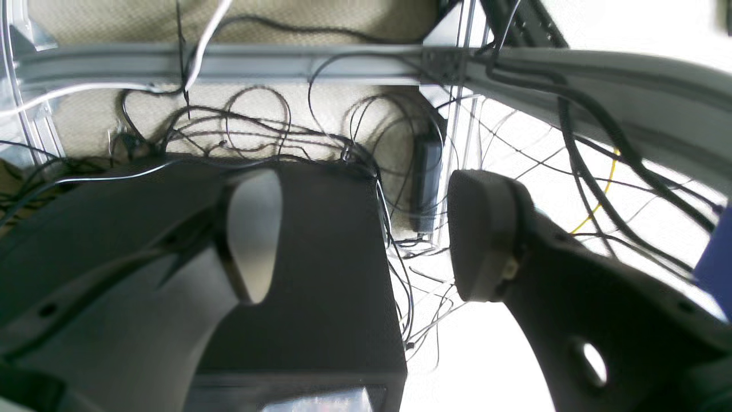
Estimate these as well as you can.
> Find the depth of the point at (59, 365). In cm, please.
approximately 4.7 centimetres
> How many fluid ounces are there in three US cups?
There are 24 US fluid ounces in three US cups.
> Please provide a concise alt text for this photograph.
A gripper's view of a dark box and tangled cables beside a metal frame.
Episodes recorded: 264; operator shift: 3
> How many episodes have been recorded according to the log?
264 episodes
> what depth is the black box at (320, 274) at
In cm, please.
approximately 32.7 centimetres
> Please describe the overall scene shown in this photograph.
The photograph looks past two dark gripper fingers towards a cluttered area containing a large black box-shaped object and many loose cables. Grey metal bars form a frame across the upper part of the view, with a beige textured surface behind them. The area on the right is bright white, and part of a blue object appears at the right edge.
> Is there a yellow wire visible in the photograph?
Yes, a thin yellow wire is visible on the right side.
